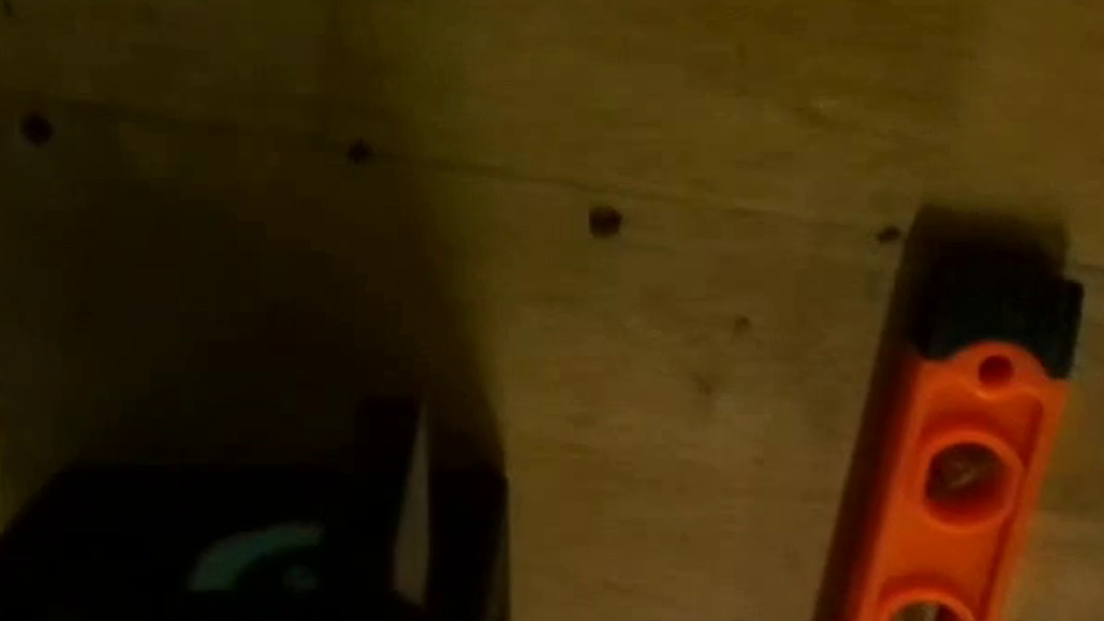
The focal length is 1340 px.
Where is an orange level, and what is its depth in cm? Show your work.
Location: (989, 347)
Endpoints: (871, 485), (1025, 525)
Span in the image = sqrt((1025 - 871)^2 + (525 - 485)^2) = 159 px
True span ≈ 4.4 cm
Distance = focal length * true span / span in the image = 1340 * 4.4 / 159 = 37.1 cm
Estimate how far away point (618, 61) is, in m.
0.36
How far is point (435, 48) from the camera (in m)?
0.36
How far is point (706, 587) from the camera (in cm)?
40.3
